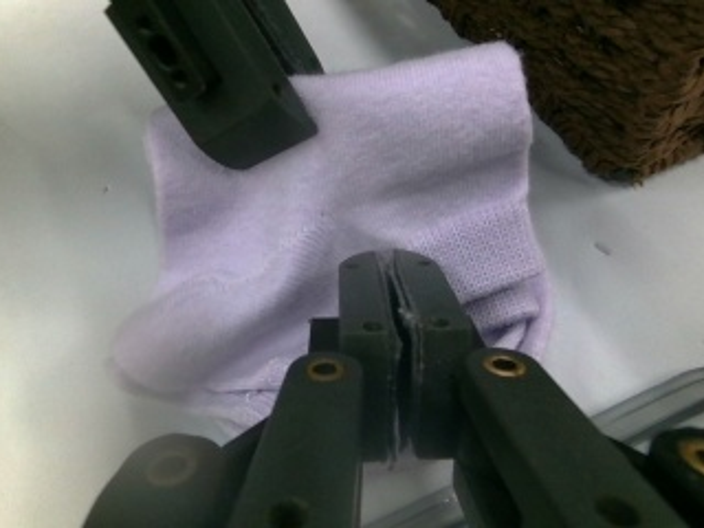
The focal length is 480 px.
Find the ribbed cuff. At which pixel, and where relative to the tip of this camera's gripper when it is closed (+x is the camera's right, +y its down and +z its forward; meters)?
[491,265], offset (0.020, -0.006, -0.022)

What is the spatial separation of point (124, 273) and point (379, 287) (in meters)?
0.094

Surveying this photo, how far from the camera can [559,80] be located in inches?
5.46

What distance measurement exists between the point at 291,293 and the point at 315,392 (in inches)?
1.38

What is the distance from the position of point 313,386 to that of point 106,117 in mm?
161

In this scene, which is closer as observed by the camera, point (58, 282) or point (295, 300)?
point (295, 300)

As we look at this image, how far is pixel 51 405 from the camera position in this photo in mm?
123

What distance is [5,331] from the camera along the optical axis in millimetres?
136

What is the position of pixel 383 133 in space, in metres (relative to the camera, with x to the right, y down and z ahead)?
(0.005, -0.022, 0.082)

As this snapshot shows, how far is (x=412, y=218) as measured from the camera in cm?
9.2

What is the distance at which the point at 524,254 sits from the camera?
8.9cm

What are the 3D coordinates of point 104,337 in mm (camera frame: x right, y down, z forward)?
(-69, 21, 131)

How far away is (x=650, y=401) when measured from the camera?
0.366 feet

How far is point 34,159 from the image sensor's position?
170mm

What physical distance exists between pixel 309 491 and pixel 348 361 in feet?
0.071

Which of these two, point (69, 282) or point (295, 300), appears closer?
point (295, 300)

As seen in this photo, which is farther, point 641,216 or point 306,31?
point 306,31

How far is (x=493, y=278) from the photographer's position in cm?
9.0
